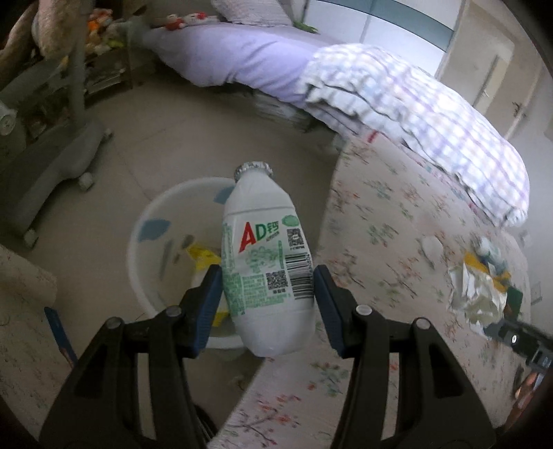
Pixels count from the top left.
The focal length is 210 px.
**Question:** What's the camera depth reading for the white bin @ (149, 248)? Tell me briefly.
**Answer:** The white bin @ (149, 248) sits about 216 mm away.

**Question:** What's the camera's distance to the white plastic bottle @ (266, 255)? Tell me briefly.
**Answer:** I'd say 112 mm.

**Question:** Calculate the distance from the white bin @ (149, 248) to the white plastic bottle @ (266, 255). Tell me briefly.
**Answer:** Best guess: 173 mm.

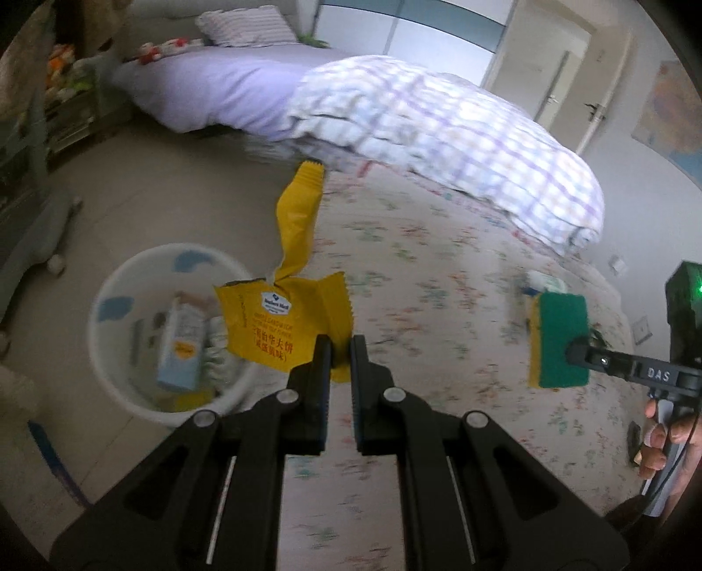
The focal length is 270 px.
**Question:** What's the camera depth reading for the pale carton @ (182, 347)? Tell me briefly.
**Answer:** The pale carton @ (182, 347) sits about 263 mm away.

**Question:** What's the camera's distance to the torn yellow snack wrapper @ (285, 325)? Tell me briefly.
**Answer:** I'd say 140 mm.

**Question:** Calculate the distance from the folded checked quilt @ (438, 128) to the pale carton @ (182, 347). Tell me briefly.
**Answer:** Best guess: 528 mm.

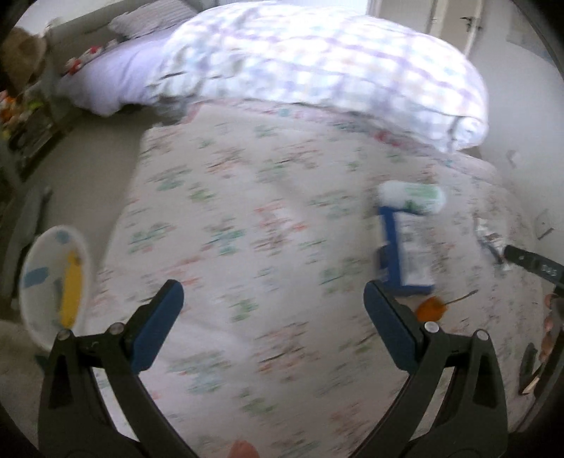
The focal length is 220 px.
**Question:** What's the camera depth reading for the folded checked duvet @ (317, 60)? Tell me briefly.
**Answer:** The folded checked duvet @ (317, 60) sits about 255 mm away.

**Question:** What's the camera's distance to the orange scrap @ (432, 307)? Tell me briefly.
**Answer:** I'd say 161 mm.

**Question:** Calculate the distance from the orange scrap @ (432, 307) to point (283, 248). Tell me briefly.
**Answer:** Best guess: 167 mm.

